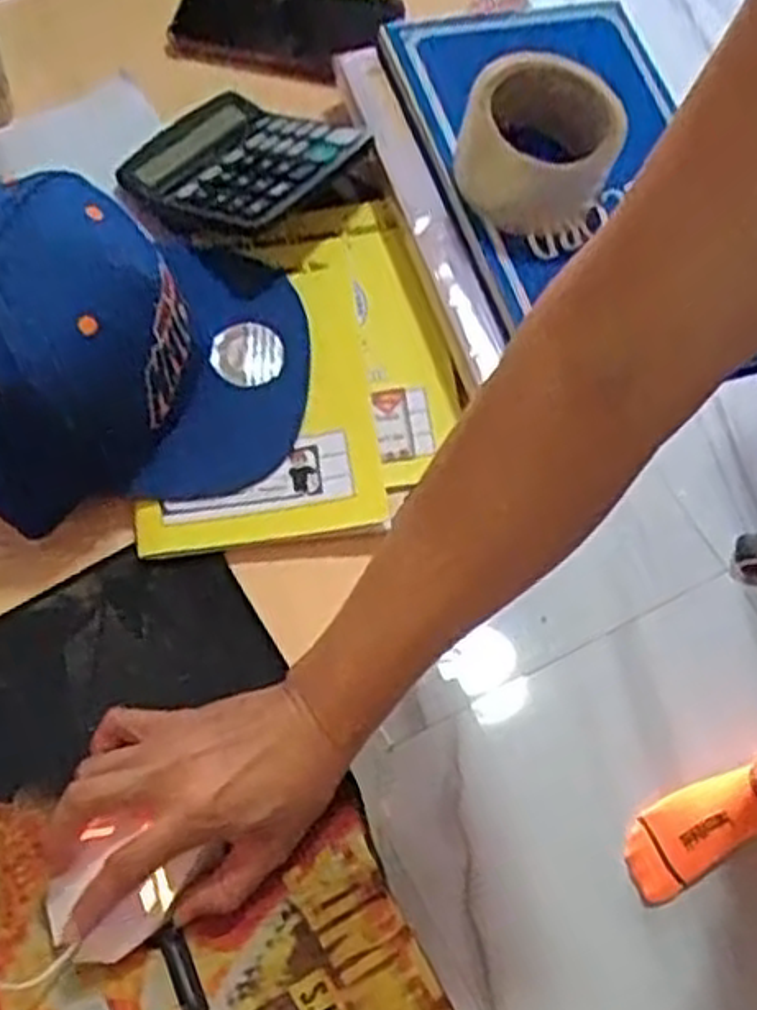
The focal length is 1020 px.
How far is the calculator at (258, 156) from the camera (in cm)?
67.6
